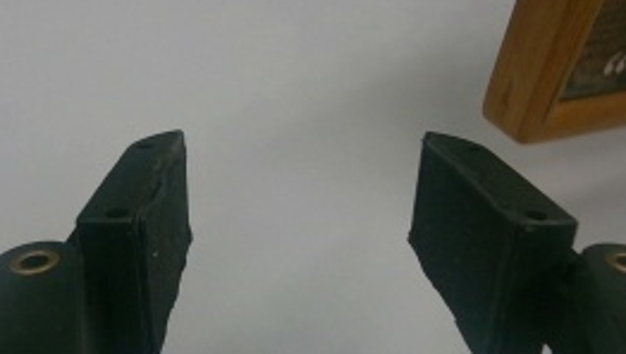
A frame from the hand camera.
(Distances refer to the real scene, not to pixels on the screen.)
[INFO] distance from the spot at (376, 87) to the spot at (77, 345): 9 inches
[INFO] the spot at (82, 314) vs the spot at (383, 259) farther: the spot at (383, 259)
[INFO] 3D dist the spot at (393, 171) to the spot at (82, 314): 7 inches
